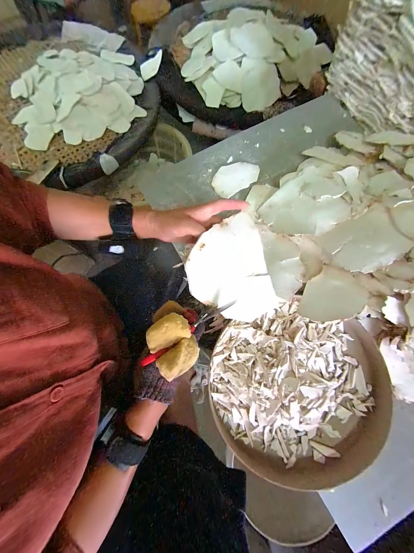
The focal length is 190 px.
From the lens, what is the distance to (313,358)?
0.347 metres

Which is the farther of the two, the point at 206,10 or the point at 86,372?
the point at 206,10

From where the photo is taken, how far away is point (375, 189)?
37.5cm

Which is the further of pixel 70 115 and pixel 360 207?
pixel 70 115

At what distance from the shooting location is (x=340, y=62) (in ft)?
1.579

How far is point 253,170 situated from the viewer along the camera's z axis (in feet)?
1.516

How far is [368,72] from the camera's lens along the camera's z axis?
0.446 m

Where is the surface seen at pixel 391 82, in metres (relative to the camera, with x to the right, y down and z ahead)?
(0.409, -0.430, 0.419)

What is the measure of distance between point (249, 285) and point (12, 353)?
294 millimetres

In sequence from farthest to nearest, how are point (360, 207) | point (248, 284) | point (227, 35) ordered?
point (227, 35) > point (360, 207) > point (248, 284)

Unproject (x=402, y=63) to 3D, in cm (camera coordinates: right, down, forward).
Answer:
(40.9, -44.6, 39.7)

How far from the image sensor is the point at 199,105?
83.9cm

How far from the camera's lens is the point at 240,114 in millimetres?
834

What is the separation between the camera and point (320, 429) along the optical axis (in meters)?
0.341

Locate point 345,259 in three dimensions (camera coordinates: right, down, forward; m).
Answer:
(0.253, -0.030, 0.345)

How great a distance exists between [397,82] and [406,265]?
0.431m

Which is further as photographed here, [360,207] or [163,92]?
[163,92]

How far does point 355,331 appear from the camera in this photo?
36.7 cm

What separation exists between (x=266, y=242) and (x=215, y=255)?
0.146 metres

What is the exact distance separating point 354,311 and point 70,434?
0.423m

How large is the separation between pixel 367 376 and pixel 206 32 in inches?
54.39

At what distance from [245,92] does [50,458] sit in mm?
1161

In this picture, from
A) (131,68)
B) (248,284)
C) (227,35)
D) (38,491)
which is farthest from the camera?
(131,68)
